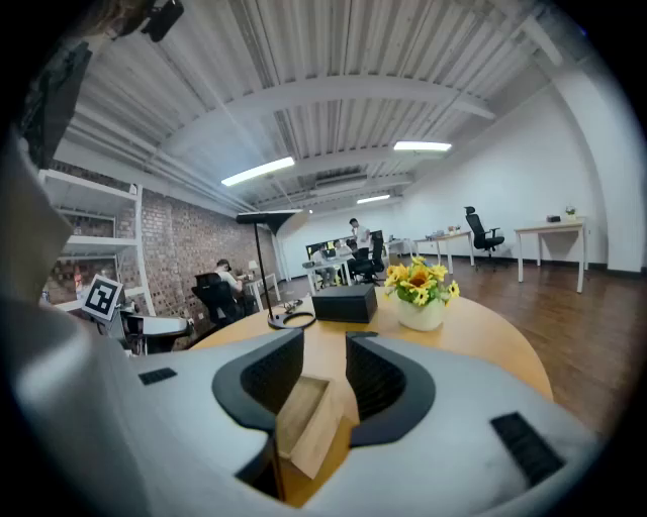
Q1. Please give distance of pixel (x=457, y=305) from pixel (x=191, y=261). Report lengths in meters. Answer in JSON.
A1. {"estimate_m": 3.32}

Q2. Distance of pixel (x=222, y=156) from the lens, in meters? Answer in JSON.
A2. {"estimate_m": 2.10}

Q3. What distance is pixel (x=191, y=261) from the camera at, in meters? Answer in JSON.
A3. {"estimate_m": 2.20}

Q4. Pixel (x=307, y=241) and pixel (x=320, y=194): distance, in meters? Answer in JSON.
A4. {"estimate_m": 2.04}

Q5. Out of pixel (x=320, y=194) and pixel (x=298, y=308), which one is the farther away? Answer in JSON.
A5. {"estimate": "pixel (x=320, y=194)"}

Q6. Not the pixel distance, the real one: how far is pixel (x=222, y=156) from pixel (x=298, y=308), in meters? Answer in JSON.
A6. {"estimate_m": 2.95}

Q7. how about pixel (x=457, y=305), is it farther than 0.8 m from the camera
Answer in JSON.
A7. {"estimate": false}

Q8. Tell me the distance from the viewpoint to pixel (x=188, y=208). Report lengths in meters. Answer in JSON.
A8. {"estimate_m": 2.26}

